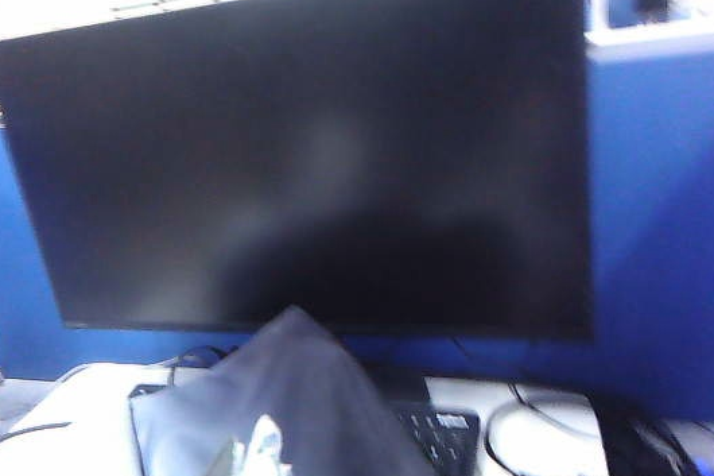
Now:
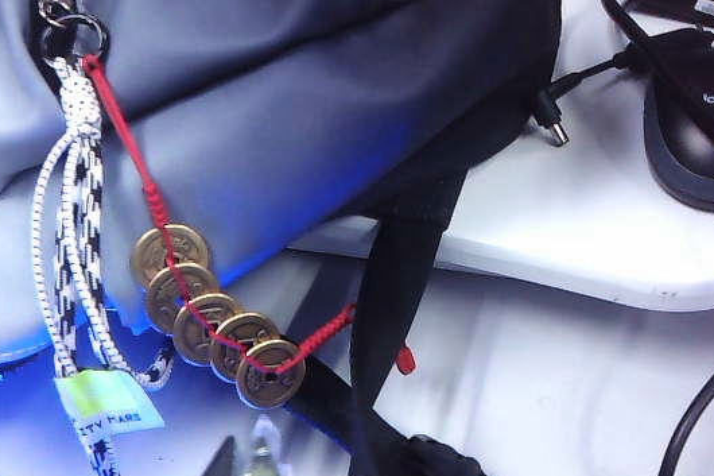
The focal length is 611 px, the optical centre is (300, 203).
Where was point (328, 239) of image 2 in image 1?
out of view
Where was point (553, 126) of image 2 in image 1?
out of view
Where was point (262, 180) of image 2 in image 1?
out of view
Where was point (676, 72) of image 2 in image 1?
out of view
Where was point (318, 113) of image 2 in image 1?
out of view
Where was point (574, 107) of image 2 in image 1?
out of view
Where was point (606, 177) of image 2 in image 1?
out of view
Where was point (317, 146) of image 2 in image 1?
out of view
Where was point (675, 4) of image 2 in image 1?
out of view
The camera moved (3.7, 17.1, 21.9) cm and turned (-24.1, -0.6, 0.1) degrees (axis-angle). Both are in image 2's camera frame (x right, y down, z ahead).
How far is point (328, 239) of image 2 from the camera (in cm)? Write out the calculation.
Same point in image 1: out of view, so can't triangulate
Depth ≈ 28.6 cm
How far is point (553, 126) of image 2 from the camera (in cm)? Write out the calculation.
Same point in image 1: out of view, so can't triangulate
Depth ≈ 29.0 cm
